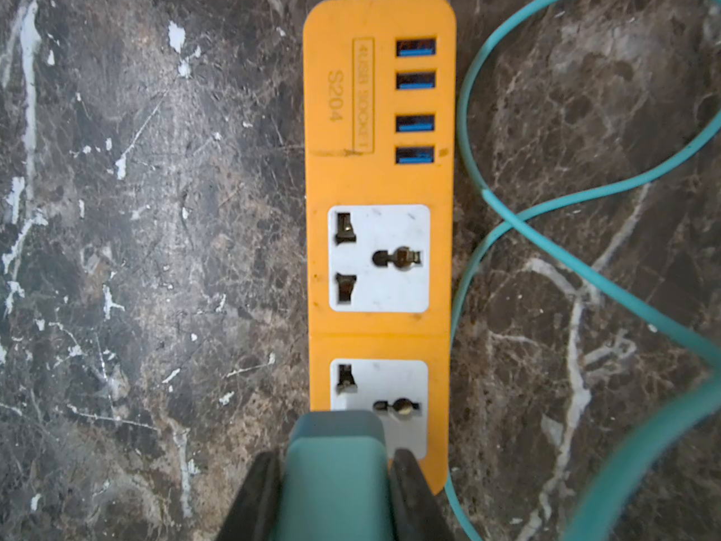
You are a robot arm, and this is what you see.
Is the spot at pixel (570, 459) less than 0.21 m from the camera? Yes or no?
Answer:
yes
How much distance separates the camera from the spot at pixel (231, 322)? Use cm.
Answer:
16.3 cm
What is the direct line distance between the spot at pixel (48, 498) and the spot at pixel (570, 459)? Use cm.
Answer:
24.4 cm
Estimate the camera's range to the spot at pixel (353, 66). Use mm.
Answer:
119 mm
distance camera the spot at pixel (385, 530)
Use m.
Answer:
0.080 m
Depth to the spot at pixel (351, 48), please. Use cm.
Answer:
11.9 cm
